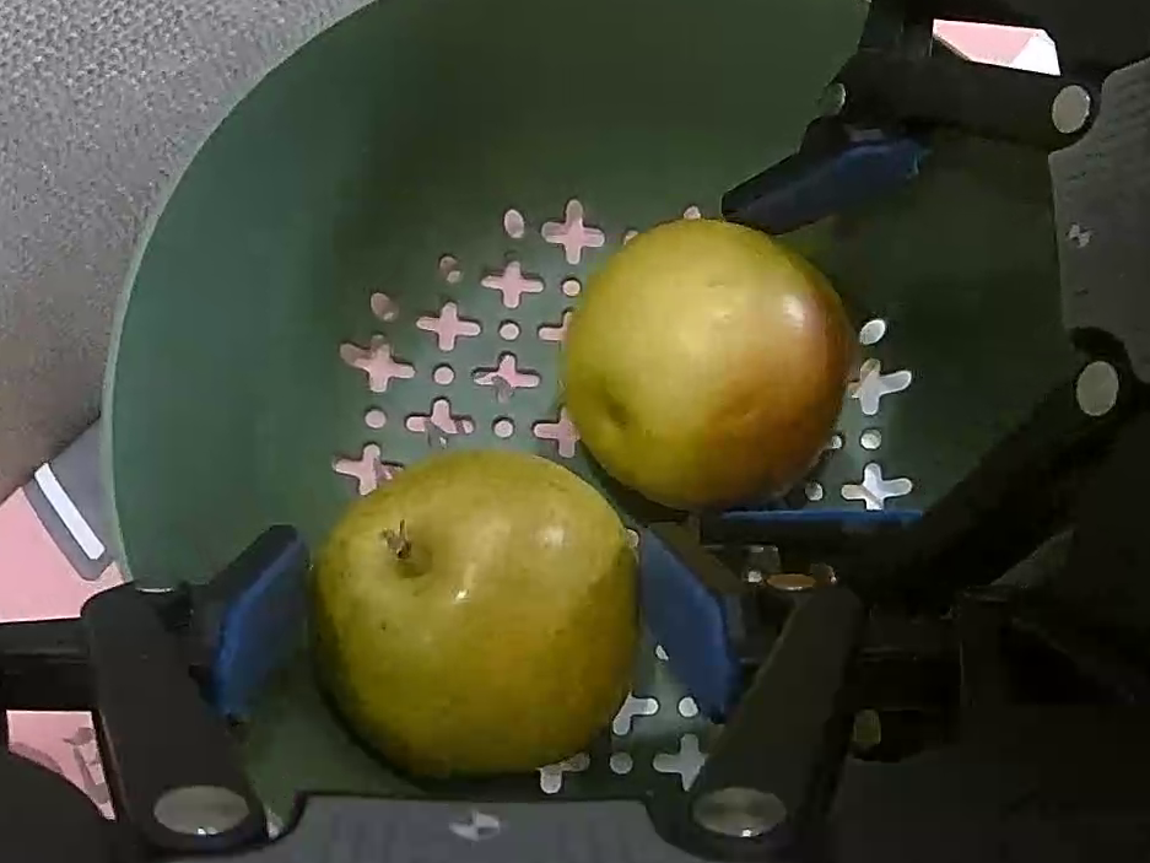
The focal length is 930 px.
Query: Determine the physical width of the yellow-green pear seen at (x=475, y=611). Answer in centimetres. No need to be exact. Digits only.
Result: 5
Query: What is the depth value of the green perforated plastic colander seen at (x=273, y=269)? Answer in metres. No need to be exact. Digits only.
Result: 0.18
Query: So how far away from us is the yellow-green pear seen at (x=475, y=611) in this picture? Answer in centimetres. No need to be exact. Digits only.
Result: 12
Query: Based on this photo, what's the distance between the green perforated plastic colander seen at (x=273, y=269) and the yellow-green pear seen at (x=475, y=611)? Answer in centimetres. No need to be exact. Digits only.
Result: 9
